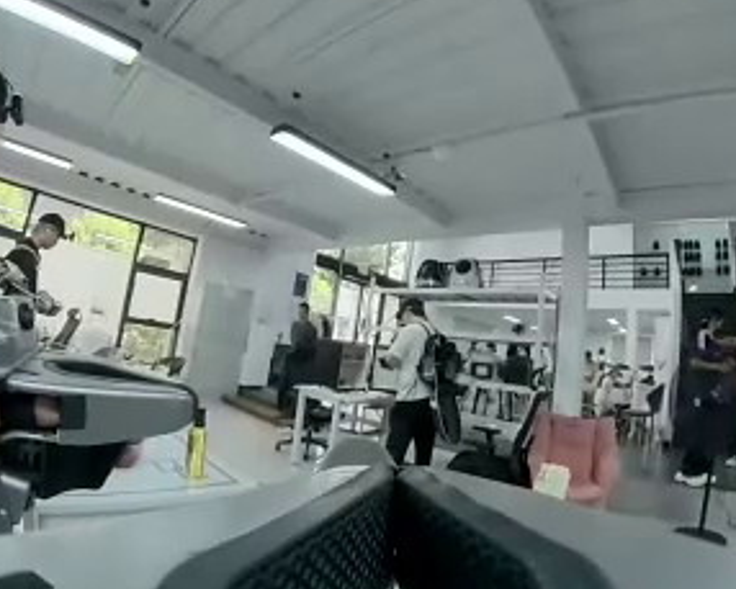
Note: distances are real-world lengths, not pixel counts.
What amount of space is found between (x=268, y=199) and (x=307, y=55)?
2924 mm

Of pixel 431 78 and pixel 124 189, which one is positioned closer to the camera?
pixel 431 78

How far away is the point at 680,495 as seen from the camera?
2471 mm

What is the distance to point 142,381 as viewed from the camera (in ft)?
0.72

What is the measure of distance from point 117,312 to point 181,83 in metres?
4.38

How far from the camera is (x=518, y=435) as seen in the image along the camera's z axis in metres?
2.54

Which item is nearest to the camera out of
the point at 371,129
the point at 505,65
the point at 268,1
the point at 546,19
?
the point at 546,19

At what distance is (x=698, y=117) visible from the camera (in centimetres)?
190.8

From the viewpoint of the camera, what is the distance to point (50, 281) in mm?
4961

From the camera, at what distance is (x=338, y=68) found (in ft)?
7.51

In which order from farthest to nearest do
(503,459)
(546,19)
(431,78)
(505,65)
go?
(503,459), (431,78), (505,65), (546,19)

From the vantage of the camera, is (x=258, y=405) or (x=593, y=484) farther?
(x=258, y=405)

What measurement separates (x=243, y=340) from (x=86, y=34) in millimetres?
5127

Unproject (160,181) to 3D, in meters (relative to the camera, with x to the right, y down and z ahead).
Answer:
(-2.674, -1.430, 4.638)

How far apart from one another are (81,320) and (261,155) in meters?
3.53

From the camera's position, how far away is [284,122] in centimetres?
284.4

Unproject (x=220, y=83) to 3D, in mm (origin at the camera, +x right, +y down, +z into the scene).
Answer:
(-1041, -1447, 2433)

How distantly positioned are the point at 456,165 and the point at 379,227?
1895mm

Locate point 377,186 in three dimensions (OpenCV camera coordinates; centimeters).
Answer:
(6.9, -89.3, 315.4)

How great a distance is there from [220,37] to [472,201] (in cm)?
295.3

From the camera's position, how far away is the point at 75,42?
82.82 inches

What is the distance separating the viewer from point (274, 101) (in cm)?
274.6

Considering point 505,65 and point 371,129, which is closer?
point 505,65
